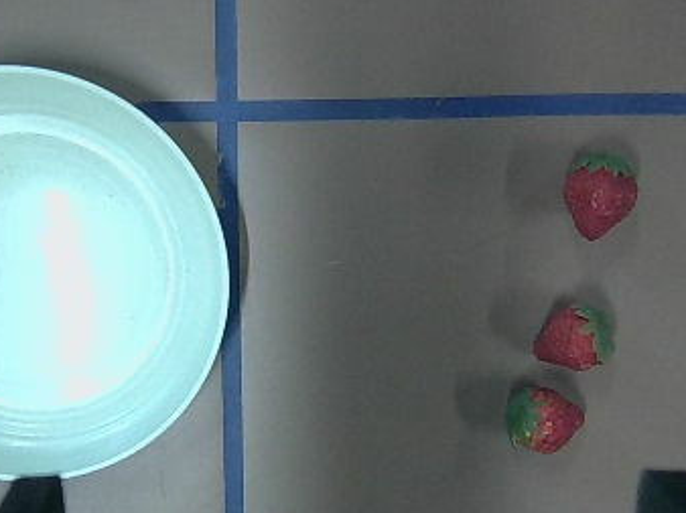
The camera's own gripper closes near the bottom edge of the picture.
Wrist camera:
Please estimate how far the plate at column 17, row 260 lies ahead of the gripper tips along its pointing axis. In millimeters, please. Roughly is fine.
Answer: 300 millimetres
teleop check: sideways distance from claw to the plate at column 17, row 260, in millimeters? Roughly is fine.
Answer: left: 146 millimetres
